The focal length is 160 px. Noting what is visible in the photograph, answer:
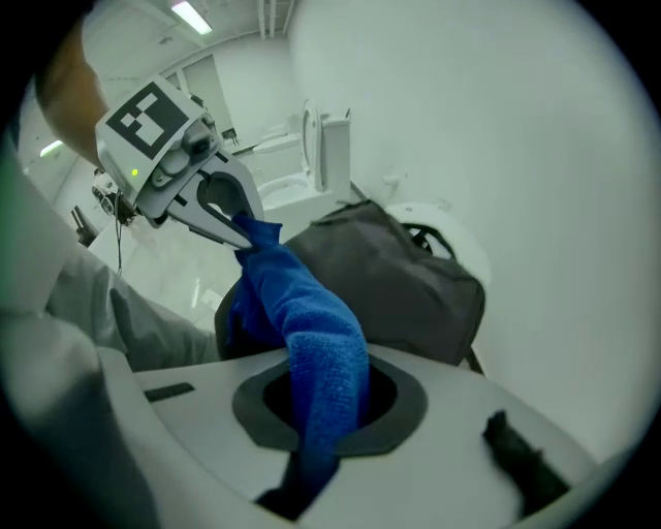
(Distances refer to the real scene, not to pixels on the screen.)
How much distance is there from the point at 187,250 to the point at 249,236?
5.381 feet

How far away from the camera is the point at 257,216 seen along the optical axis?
0.554ft

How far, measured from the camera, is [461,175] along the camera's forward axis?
453 millimetres

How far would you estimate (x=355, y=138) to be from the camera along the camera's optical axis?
108.7 centimetres

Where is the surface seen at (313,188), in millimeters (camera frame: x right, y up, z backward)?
(-106, 431, -824)

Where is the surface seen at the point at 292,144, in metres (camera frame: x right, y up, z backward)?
(-0.394, 1.208, -1.306)

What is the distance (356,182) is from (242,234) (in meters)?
1.442

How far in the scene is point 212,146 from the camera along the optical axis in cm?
11.5

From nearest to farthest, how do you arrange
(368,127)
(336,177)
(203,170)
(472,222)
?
(203,170) → (472,222) → (336,177) → (368,127)

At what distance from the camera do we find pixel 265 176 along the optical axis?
151.1 centimetres

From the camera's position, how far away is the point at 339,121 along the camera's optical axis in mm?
526

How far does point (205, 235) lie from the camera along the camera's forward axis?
0.131 m

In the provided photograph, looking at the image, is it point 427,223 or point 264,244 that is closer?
point 264,244

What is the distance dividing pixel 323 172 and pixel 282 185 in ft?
1.325

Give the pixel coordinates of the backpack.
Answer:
[398, 280]

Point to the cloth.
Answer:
[311,320]

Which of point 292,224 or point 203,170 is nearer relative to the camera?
point 203,170

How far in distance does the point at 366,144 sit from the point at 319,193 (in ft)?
2.123

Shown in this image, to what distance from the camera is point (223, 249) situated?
115.4 centimetres
